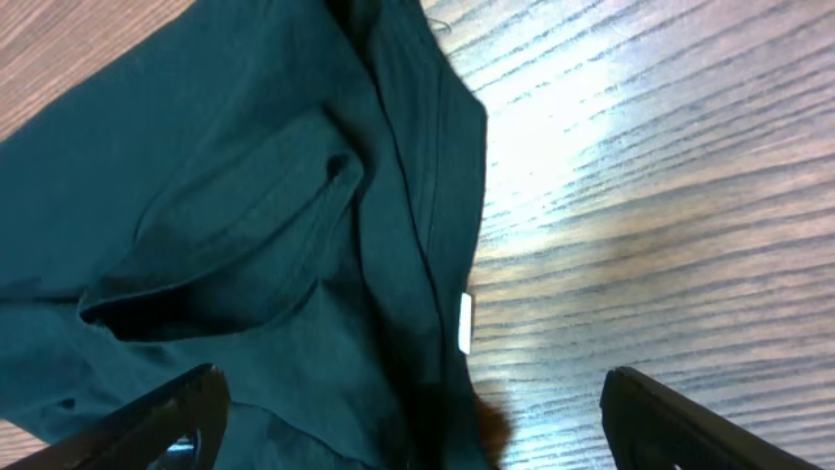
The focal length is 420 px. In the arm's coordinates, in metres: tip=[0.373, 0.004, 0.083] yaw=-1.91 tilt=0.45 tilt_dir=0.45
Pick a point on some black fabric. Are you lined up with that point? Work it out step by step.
Black fabric: at (242, 184)
Where the gripper would land: (484, 291)
Offset right in the image: about -0.120 m
Offset up in the image: about 0.045 m
Image right, in the arm's axes = (cos(yaw), sin(yaw)) = (cos(-1.91), sin(-1.91)) = (-0.333, -0.943)
Image up, in the arm's axes = (-sin(yaw), cos(yaw)) = (0.943, -0.333)
Move = offset right * image right + offset up * image up = -0.120 * (-0.333, -0.943) + 0.045 * (0.943, -0.333) = (0.082, 0.098) m
Target = tip + move = (0.373, 0.004) + (0.082, 0.098) = (0.455, 0.102) m
Distance to move = sqrt(0.082^2 + 0.098^2) = 0.128 m
Lined up (within 0.02 m)? 0.128 >= 0.02, so no
